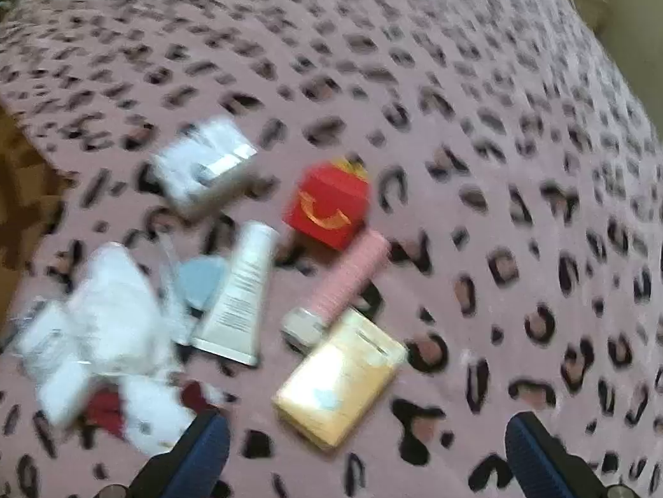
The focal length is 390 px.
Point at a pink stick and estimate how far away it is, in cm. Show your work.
Pixel: (350, 277)
Edges: (290, 341), (385, 238)
Size in pixels = √((385 - 290)² + (341 - 238)²) = 140 px
Actual size ≈ 10.3 cm
Depth = focal length · actual size / size in pixels = 390 · 10.3 / 140 = 28.7 cm
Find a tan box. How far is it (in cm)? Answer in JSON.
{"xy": [338, 377], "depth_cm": 25.2}
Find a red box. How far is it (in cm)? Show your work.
Pixel: (329, 207)
Edges: (297, 187), (366, 217)
Size in pixels = √((366 - 297)² + (217 - 187)²) = 75 px
Actual size ≈ 5.6 cm
Depth = focal length · actual size / size in pixels = 390 · 5.6 / 75 = 29.1 cm
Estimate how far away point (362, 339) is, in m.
0.26
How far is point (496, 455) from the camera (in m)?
0.27
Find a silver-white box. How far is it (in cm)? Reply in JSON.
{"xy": [200, 167], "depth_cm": 26.9}
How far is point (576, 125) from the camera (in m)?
0.38
